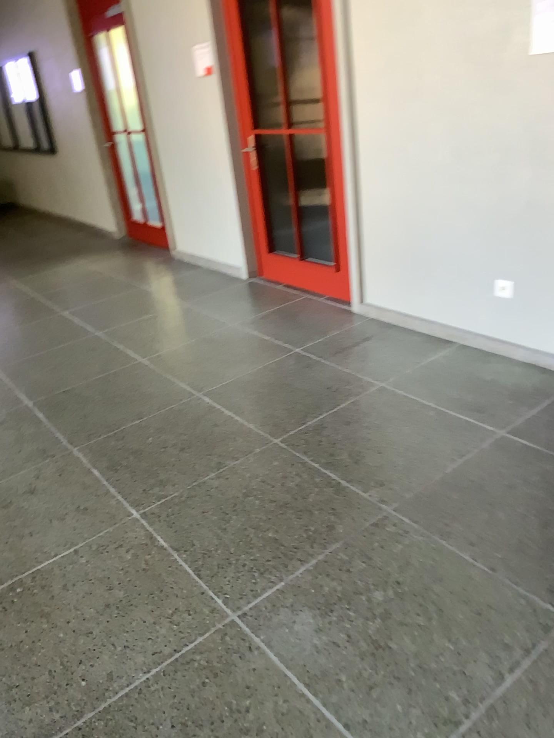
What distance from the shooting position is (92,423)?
304cm

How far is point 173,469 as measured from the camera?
2.60 metres

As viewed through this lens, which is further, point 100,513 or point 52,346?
point 52,346

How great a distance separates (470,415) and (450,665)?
1.28 metres

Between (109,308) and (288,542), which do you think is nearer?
(288,542)

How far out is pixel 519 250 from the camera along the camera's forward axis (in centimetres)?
293

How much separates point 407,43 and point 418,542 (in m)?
2.41

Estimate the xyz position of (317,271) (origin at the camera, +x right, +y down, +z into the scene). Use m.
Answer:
(0.29, -0.63, 4.27)

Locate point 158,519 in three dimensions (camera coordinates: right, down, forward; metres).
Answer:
(-0.44, 0.60, 2.31)

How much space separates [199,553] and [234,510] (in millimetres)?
240

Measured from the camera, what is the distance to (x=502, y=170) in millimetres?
2852

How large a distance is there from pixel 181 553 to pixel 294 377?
51.6 inches

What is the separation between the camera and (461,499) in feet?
7.24

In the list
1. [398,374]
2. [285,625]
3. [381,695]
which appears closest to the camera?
[381,695]

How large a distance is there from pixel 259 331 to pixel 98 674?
2434mm

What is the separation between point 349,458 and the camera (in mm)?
2516

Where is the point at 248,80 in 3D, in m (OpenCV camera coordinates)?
(-0.20, -2.03, 4.41)

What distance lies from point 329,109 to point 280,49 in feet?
2.91

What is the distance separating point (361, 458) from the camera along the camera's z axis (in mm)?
2506

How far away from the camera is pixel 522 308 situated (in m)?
3.04

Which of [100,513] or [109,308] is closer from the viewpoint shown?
[100,513]

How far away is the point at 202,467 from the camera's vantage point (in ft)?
8.49

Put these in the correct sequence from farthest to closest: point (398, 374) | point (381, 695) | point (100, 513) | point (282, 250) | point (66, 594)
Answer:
point (282, 250), point (398, 374), point (100, 513), point (66, 594), point (381, 695)
